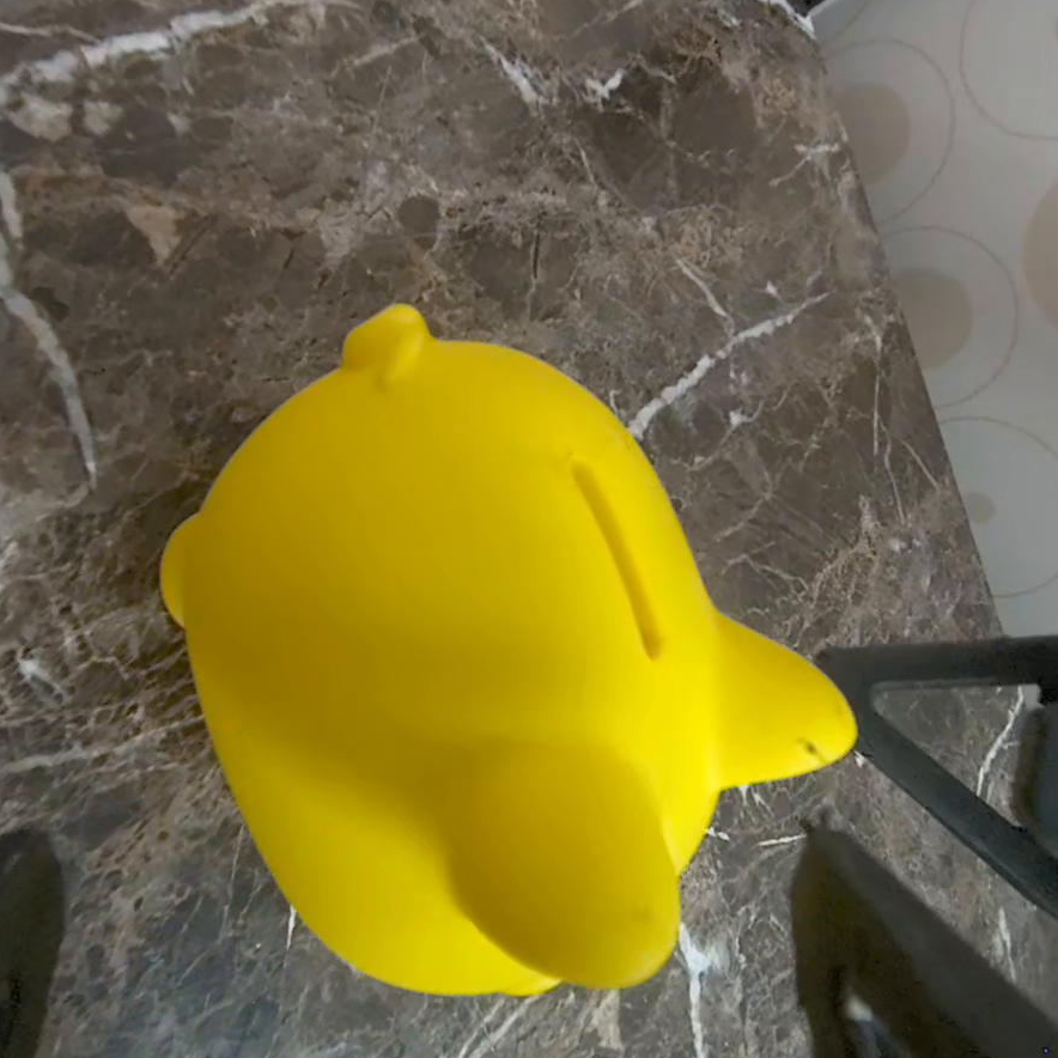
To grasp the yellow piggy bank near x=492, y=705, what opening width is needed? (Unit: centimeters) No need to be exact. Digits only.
9
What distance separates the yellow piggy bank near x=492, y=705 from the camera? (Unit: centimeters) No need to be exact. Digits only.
12
